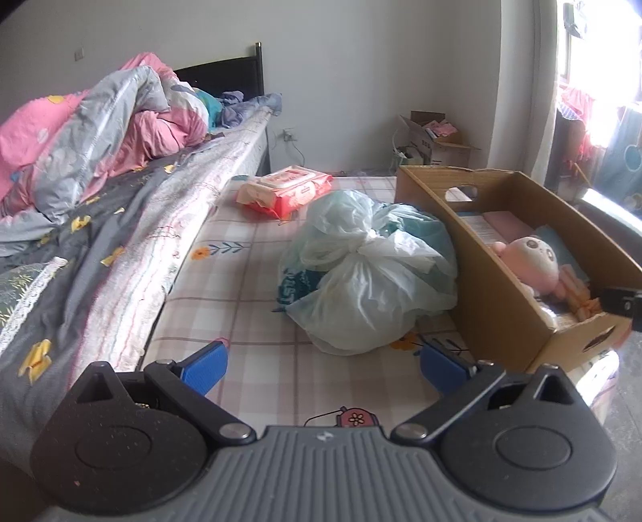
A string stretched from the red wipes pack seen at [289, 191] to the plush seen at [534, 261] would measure 0.45 m.
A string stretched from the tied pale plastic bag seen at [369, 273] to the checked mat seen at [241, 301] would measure 0.18 m.
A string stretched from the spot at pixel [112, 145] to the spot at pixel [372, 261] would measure 0.91 m.
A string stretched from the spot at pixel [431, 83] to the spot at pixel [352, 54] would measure 0.60 m.
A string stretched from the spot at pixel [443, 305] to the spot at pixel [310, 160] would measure 1.93 m.
